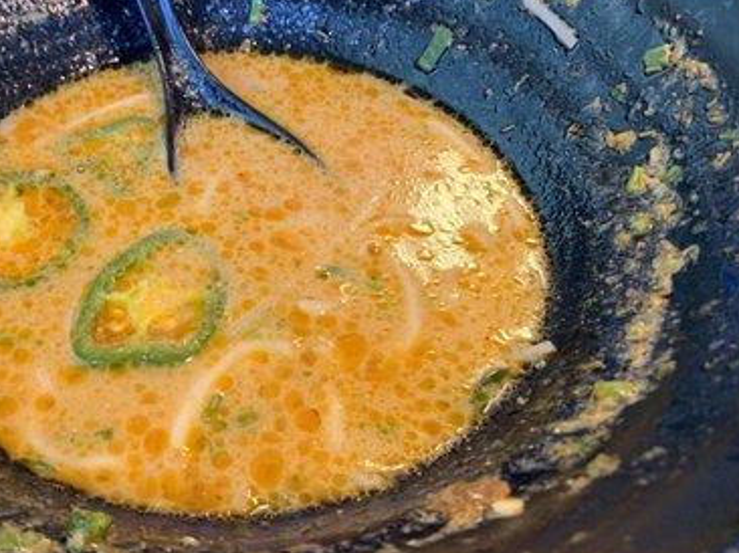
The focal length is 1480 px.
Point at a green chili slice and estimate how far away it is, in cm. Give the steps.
Location: (152, 303)
Edge pixels: (75, 354), (217, 259)
Span in the image = √((217 - 75)² + (354 - 259)²) = 171 px
Actual span ≈ 2.9 cm
Depth = focal length · actual span / span in the image = 1480 · 2.9 / 171 = 25.1 cm
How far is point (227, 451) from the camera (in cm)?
23.1
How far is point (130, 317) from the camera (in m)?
0.251
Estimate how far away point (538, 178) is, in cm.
26.7
